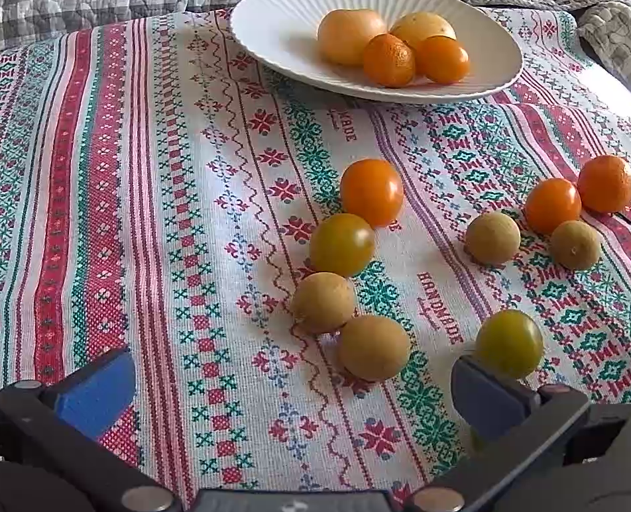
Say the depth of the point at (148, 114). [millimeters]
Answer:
296 mm.
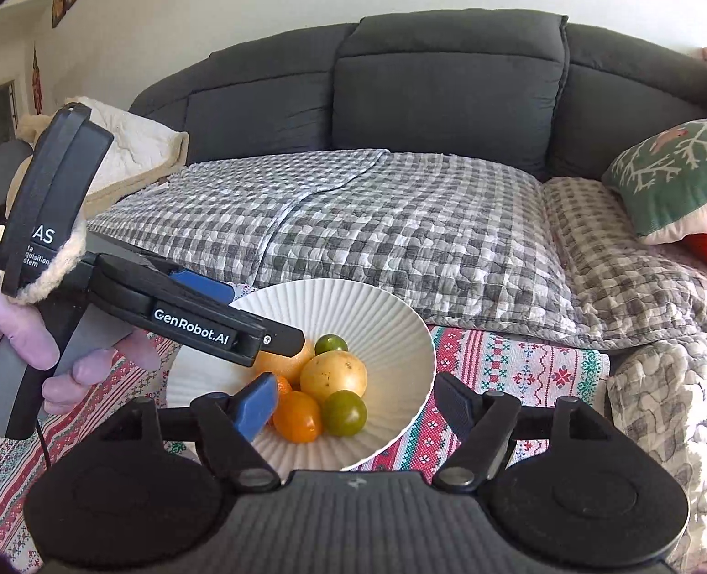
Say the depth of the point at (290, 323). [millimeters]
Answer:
317 mm.
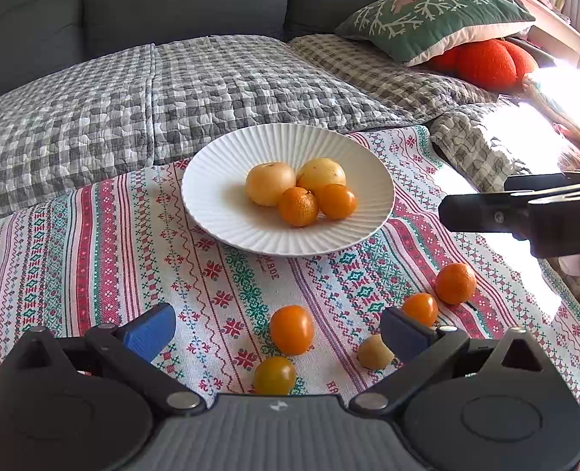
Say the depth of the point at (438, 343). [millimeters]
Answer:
83 mm.
